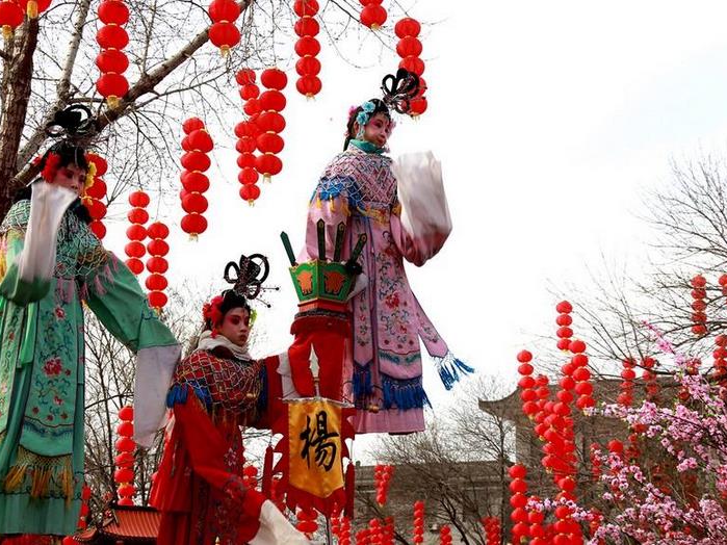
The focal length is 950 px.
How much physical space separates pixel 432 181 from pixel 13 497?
2.43 meters

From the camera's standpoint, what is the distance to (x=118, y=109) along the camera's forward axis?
6.82m

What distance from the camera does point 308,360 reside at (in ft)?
15.1

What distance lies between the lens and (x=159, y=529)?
4480 mm

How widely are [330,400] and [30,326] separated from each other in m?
1.38

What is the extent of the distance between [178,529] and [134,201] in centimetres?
373

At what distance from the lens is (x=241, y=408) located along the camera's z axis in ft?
15.2

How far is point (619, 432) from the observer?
20008 mm

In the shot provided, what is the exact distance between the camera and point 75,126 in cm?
443

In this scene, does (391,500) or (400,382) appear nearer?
(400,382)

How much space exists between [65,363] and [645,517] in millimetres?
8127

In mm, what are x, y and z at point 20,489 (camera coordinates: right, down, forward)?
(-1394, 881, 3845)

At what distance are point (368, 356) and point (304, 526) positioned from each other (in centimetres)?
547

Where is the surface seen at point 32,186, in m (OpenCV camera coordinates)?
(-1.44, -0.37, 4.12)

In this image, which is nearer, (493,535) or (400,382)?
(400,382)

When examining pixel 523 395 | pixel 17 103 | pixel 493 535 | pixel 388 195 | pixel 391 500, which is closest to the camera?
pixel 388 195

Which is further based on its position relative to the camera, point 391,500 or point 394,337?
point 391,500

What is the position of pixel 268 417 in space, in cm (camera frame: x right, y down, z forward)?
(-47, 73, 474)

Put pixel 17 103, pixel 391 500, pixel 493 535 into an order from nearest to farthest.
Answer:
1. pixel 17 103
2. pixel 493 535
3. pixel 391 500

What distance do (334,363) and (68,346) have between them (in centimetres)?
124

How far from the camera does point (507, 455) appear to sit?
2569cm

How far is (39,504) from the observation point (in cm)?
389

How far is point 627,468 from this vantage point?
34.8 ft
